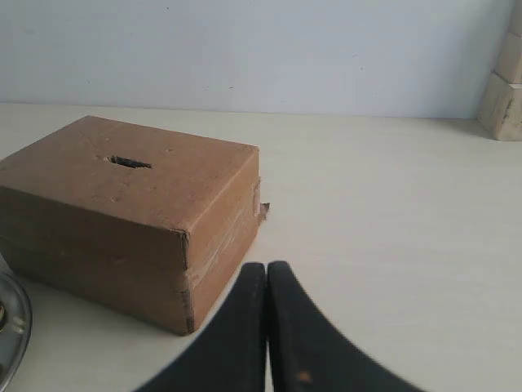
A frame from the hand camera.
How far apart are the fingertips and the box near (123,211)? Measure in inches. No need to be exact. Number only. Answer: 7
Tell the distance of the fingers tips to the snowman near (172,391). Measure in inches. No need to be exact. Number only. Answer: no snowman in view
